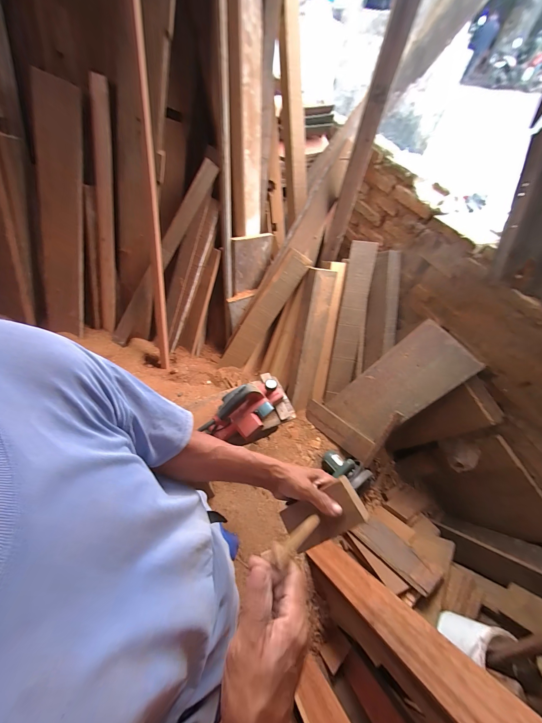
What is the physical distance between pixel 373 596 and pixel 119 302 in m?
1.411

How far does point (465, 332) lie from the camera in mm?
1105

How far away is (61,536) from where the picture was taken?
0.177m

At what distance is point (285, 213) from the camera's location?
4.709 feet

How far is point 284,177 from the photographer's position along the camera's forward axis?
4.218 feet

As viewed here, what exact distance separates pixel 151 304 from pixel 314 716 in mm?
1498

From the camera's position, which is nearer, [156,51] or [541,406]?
[156,51]

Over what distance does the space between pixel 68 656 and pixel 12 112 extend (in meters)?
1.198

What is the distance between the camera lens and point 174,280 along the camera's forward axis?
1.132 metres

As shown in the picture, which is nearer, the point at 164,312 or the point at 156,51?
the point at 156,51

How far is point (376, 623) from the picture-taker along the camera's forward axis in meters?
0.736

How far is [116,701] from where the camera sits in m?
0.190

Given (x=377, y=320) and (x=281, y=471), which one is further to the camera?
(x=377, y=320)

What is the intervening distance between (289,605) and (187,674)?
0.550 feet

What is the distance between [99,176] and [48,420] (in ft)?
3.339

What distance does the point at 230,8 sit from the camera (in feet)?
2.247

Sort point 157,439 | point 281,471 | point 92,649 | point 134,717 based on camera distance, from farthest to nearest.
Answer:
1. point 281,471
2. point 157,439
3. point 134,717
4. point 92,649

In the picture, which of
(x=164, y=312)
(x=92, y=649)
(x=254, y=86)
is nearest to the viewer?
(x=92, y=649)

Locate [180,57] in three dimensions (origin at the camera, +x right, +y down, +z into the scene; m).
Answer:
(-0.268, -0.890, 0.779)

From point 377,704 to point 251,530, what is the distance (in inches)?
24.29

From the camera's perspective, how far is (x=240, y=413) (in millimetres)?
824

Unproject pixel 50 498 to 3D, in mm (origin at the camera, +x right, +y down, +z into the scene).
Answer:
(-150, 92, 179)

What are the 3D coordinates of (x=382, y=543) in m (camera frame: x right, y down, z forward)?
(0.452, 0.743, 1.098)
